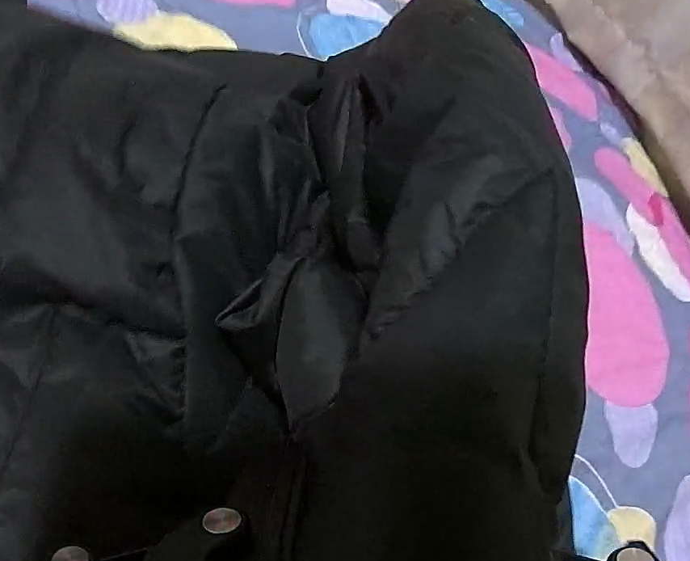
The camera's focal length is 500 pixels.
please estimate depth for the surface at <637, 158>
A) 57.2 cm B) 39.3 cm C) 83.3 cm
A
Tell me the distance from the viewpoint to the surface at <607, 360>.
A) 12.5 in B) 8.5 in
A
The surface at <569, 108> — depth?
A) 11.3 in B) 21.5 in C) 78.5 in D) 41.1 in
B
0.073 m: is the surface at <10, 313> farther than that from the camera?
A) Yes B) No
A
